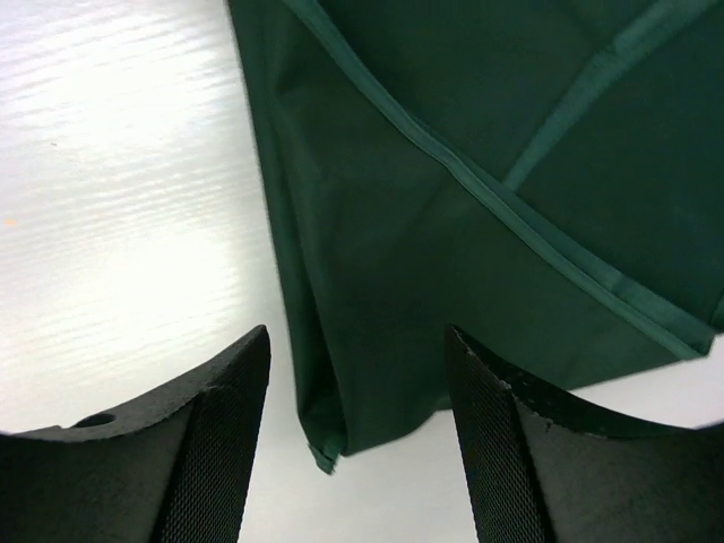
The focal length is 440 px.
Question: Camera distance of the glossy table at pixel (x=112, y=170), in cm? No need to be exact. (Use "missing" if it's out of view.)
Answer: Roughly 19 cm.

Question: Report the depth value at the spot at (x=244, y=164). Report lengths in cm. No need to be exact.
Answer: Roughly 19 cm.

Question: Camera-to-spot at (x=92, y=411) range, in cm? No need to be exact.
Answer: Roughly 21 cm.

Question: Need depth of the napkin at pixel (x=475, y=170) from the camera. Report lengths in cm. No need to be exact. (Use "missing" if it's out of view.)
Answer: Roughly 21 cm.

